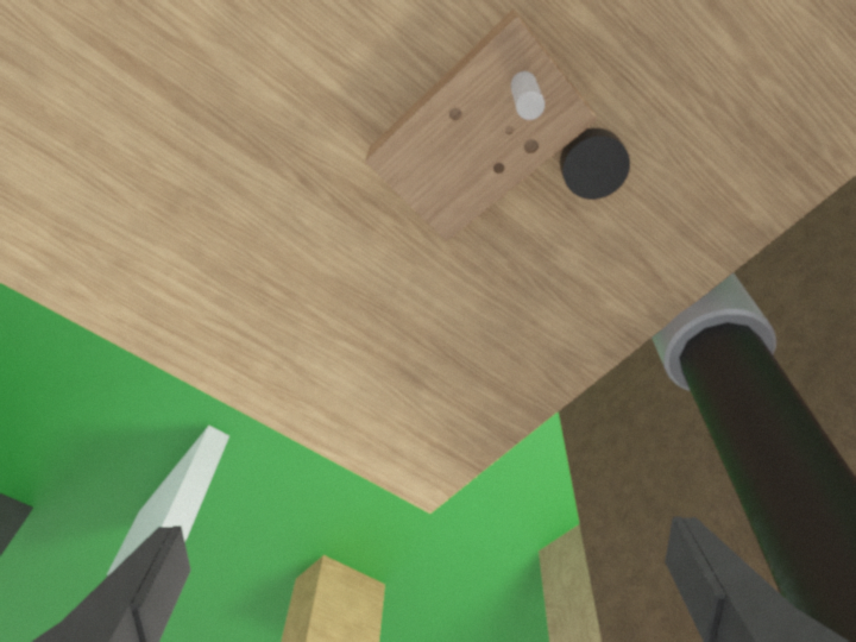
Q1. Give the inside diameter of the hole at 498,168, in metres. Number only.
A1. 0.008

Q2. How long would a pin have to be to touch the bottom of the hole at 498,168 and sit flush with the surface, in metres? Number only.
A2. 0.006

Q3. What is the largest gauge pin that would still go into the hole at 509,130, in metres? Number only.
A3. 0.006

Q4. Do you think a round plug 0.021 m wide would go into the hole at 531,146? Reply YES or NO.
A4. NO.

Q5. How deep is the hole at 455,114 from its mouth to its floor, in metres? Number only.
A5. 0.004

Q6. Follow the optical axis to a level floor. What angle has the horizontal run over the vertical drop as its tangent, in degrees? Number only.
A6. 35

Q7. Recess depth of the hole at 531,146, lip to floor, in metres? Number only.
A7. 0.004

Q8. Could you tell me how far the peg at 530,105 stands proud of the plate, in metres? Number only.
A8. 0.047

